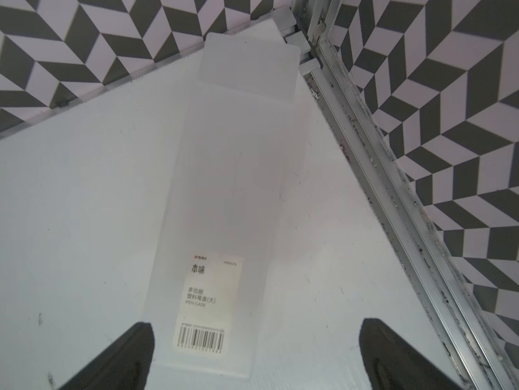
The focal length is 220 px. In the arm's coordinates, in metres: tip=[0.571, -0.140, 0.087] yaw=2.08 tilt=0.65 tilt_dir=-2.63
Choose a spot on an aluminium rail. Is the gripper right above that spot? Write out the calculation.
Aluminium rail: pixel (386, 189)
Going straight down, the gripper lands at: (243, 293)
Offset right in the image ≈ 0.155 m
Offset up in the image ≈ 0.091 m
Image right, in the arm's axes = (cos(yaw), sin(yaw)) = (cos(2.08), sin(2.08)) = (-0.487, 0.873)
Image up, in the arm's axes = (-sin(yaw), cos(yaw)) = (-0.873, -0.487)
Move = offset right · image right + offset up · image up = 0.155 · (-0.487, 0.873) + 0.091 · (-0.873, -0.487) = (-0.155, 0.091) m
New position = tip + move = (0.571, -0.140) + (-0.155, 0.091) = (0.416, -0.049) m
Distance to move = √((-0.155)² + 0.091²) = 0.180 m
Lined up (within 0.02 m)? 0.180 ≥ 0.02, so no
